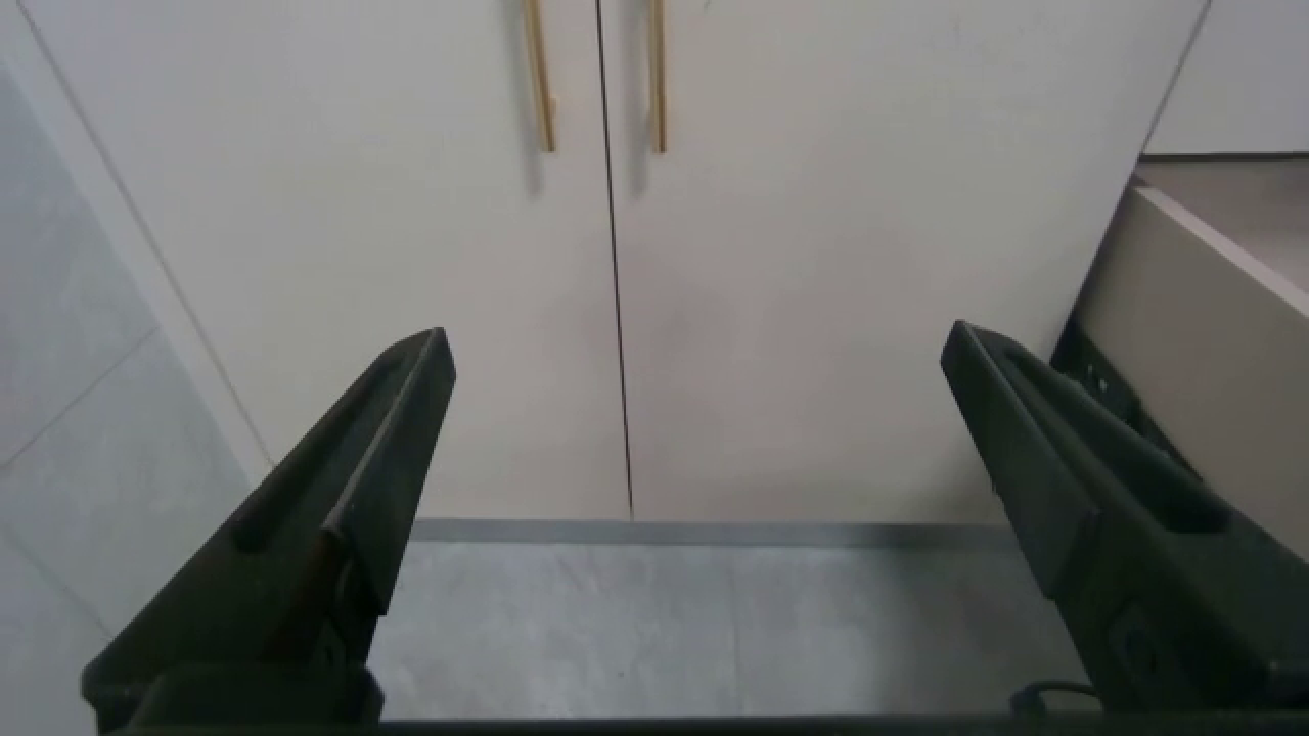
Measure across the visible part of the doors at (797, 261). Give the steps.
True size ≈ 38.9 cm
Opposite edges: (620, 261), (1091, 261)
Size in the image = 1091 - 620 = 471 px
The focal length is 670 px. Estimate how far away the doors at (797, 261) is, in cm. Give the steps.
Depth = focal length × true size / size in the image = 670 × 38.9 / 471 = 55.3 cm
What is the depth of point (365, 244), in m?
0.55
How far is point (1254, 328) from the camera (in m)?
0.41
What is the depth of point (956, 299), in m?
0.57
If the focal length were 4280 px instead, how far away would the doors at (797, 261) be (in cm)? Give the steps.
Depth = focal length × true size / size in the image = 4280 × 38.9 / 471 = 353.5 cm
